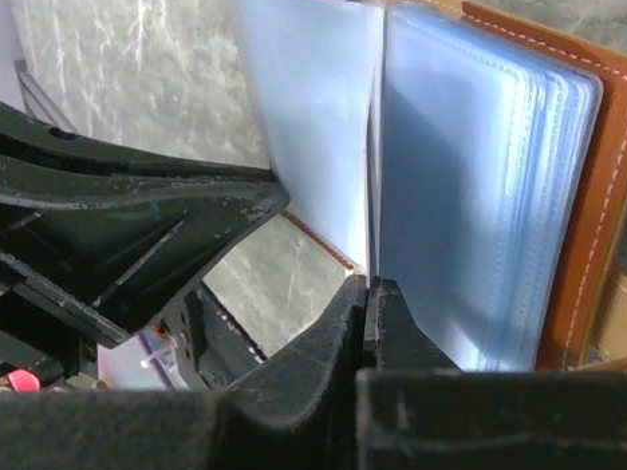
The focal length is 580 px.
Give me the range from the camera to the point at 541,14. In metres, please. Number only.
0.123
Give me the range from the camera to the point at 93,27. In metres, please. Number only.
0.393
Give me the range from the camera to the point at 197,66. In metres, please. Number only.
0.281
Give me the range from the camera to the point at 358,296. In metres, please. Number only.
0.125
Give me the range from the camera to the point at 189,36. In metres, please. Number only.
0.278
